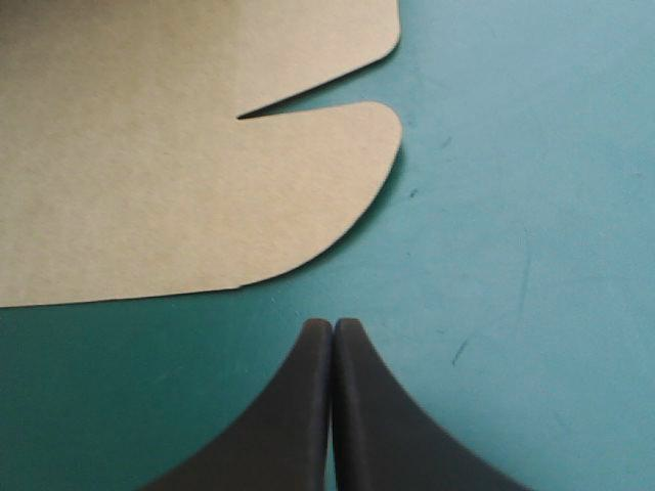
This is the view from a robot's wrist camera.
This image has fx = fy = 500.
1. What's the distance to the spot at x=409, y=99 from the camera position? (in centimetres) Just the number.
27.4
2. What depth would a depth sensor at the camera report for the spot at x=472, y=298? (in centimetres) Just the number.
22.9
3. I'm checking: the spot at x=136, y=420 further than 50 centimetres from the camera? Yes or no?
no
4. Please compute the straight-line distance between the spot at x=560, y=71 and the spot at x=136, y=420. (in centimetres) Just the number.
27.0
5. I need the actual distance from the spot at x=253, y=78 to the spot at x=472, y=298, not the on-screen one. (in centimetres) Just the number.
17.6
6. Would the spot at x=580, y=423 be farther from the viewpoint than the spot at x=560, y=71? Yes or no?
no
7. How far does the spot at x=253, y=78 lie from the point of view of this shot? (in centimetres) Just the number.
30.0
